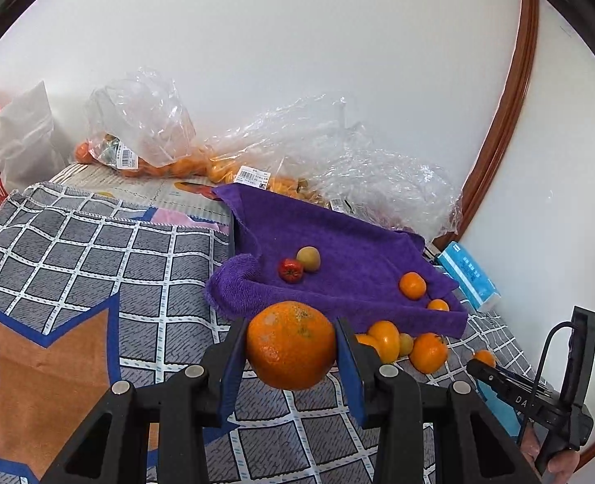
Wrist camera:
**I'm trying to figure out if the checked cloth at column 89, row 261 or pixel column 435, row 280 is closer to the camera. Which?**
The checked cloth at column 89, row 261.

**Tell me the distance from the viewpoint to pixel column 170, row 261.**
Around 0.206 meters.

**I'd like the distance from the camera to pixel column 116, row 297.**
Around 0.150 meters.

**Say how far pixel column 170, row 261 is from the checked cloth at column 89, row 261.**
Around 0.077 meters.

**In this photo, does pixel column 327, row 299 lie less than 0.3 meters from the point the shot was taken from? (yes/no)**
Yes.

